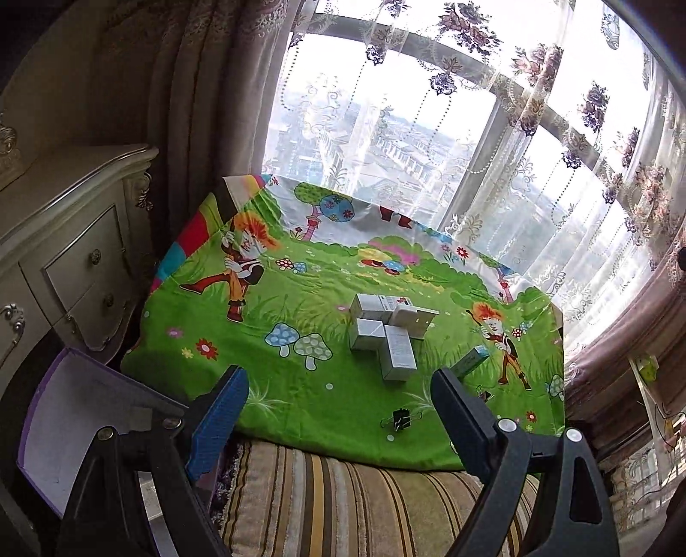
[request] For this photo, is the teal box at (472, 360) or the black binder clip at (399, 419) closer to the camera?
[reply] Going with the black binder clip.
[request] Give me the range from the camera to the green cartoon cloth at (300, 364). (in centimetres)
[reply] About 36.5 cm.
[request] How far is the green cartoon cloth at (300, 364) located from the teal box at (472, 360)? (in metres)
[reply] Approximately 0.275 m.
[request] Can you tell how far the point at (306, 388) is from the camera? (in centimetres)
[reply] 34.2 cm from the camera.
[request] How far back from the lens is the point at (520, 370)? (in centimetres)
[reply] It's roughly 48.2 cm from the lens.
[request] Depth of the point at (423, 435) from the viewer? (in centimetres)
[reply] The point at (423, 435) sits about 32.9 cm away.
